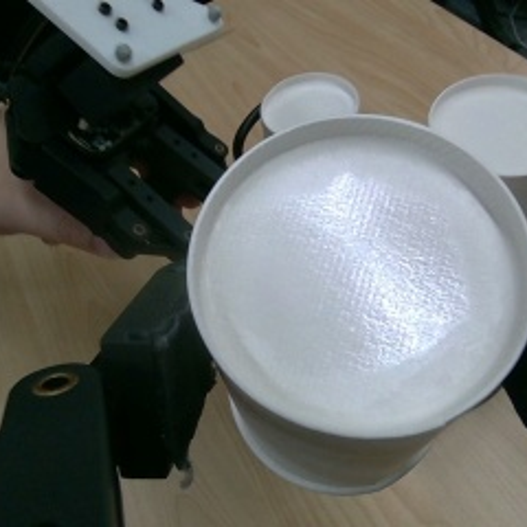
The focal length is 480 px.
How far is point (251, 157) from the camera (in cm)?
8.6
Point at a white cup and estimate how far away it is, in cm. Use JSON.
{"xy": [315, 95], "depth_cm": 26.9}
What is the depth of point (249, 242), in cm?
8.3
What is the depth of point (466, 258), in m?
0.081
